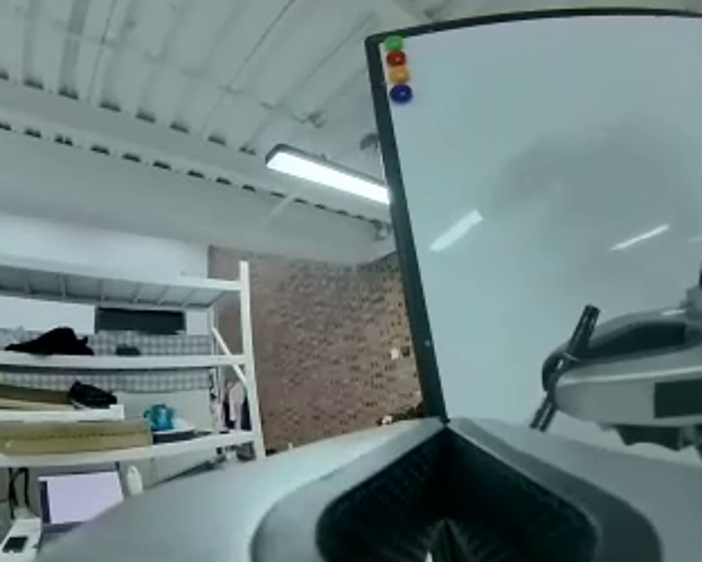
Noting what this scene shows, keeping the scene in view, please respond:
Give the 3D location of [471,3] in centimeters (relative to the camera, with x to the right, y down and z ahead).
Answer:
(52.8, -136.4, 127.3)

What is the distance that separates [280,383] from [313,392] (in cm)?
66.2

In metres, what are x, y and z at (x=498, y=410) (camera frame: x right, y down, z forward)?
(0.131, 0.123, 0.287)

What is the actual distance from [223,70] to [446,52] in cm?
168.4

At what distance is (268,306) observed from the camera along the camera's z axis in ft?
16.20

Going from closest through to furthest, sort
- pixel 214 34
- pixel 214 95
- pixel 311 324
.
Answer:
pixel 214 34, pixel 214 95, pixel 311 324

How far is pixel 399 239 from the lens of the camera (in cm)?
34.8

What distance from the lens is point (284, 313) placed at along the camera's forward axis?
468.7 cm

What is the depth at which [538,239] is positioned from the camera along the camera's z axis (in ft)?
1.00

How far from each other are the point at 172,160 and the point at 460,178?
2.24 meters

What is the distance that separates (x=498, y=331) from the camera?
11.85 inches

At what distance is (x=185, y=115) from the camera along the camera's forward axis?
190.8 centimetres

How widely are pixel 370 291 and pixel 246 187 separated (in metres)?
1.69

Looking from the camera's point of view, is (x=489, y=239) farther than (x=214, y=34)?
No

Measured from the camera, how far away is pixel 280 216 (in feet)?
9.60

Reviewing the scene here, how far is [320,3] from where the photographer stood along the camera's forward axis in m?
1.28

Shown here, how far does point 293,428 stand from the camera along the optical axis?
175.23 inches

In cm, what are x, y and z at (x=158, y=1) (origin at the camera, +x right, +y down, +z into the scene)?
(-92.3, -118.6, 118.3)

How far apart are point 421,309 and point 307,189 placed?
2469 mm

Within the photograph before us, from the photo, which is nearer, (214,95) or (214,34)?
(214,34)

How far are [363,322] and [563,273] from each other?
350.4cm

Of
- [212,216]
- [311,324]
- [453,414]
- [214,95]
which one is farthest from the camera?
[311,324]

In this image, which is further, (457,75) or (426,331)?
(457,75)
